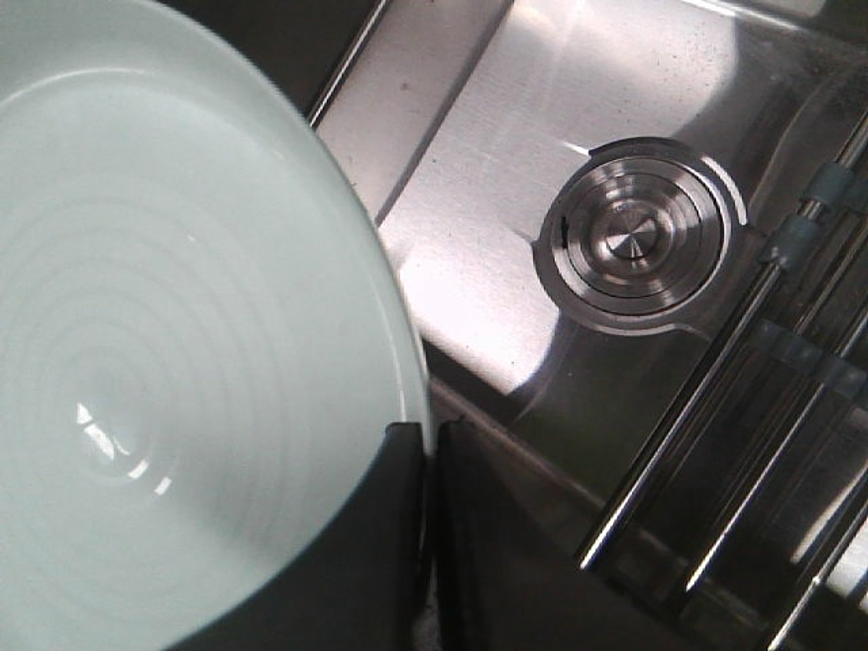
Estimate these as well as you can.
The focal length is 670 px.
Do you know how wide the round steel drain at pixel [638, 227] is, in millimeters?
Just about 113 millimeters.
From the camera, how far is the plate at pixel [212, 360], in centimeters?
Roughly 14.3 centimeters from the viewpoint.
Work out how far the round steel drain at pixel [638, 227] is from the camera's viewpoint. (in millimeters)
Somewhere near 451 millimeters.
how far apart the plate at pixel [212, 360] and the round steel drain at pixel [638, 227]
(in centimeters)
roughly 36.5 centimeters
